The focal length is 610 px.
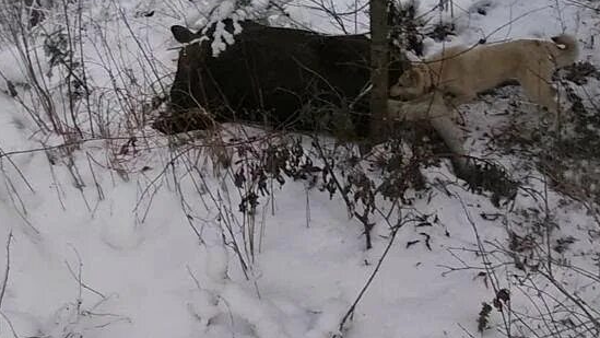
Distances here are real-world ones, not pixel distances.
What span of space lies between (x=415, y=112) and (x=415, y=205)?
74 cm

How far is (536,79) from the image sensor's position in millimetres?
4304

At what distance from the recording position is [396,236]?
3.25m

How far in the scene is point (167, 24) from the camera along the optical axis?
225 inches

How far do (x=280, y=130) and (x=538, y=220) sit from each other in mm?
1574

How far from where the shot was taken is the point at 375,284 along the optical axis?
298cm

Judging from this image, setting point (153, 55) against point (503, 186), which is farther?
point (153, 55)

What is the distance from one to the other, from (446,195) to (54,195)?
2.28 meters

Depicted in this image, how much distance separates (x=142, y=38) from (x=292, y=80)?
1.98m

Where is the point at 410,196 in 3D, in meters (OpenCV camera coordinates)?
(0.62, 0.15, 3.53)

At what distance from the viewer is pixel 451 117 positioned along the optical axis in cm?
418

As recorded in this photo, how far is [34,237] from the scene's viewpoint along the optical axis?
321 centimetres

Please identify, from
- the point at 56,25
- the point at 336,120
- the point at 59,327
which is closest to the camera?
the point at 59,327

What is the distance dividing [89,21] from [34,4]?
0.53 meters

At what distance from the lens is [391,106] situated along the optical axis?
3.95 metres

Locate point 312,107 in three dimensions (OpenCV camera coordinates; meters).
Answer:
(0.07, -0.39, 3.85)

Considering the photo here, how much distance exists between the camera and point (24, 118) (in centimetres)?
407

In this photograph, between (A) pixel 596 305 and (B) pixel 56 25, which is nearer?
(A) pixel 596 305

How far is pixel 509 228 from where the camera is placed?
11.4 ft

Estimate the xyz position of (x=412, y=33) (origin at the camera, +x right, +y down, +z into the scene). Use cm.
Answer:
(85, -103, 460)

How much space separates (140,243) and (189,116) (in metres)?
1.06

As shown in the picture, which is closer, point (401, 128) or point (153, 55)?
point (401, 128)

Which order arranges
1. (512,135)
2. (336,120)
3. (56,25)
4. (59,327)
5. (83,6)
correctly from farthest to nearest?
(83,6)
(56,25)
(512,135)
(336,120)
(59,327)
